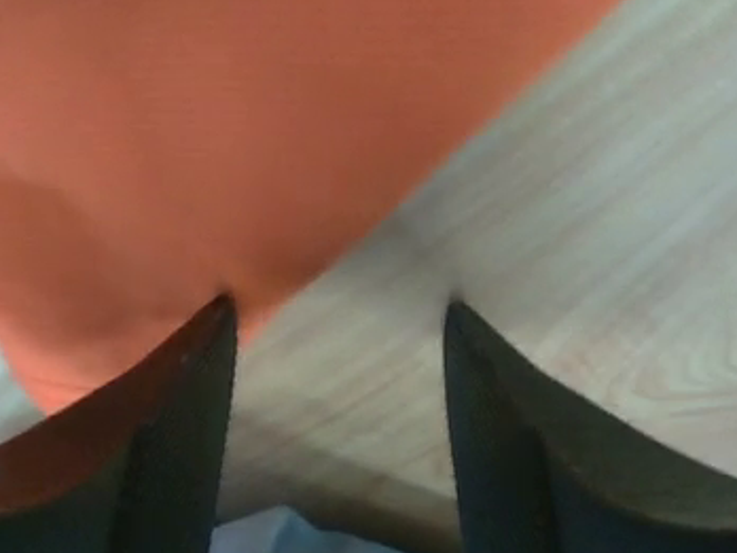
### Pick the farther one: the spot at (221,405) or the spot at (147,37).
The spot at (221,405) lies farther out.

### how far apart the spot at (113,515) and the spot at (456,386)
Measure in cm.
Around 7.8 cm, point to point.

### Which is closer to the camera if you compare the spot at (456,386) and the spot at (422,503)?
The spot at (456,386), it seems.

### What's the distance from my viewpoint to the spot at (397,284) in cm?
14.5 cm, roughly.

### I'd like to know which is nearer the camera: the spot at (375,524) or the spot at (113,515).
The spot at (113,515).

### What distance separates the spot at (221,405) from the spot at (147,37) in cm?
Best guess: 6.0 cm.

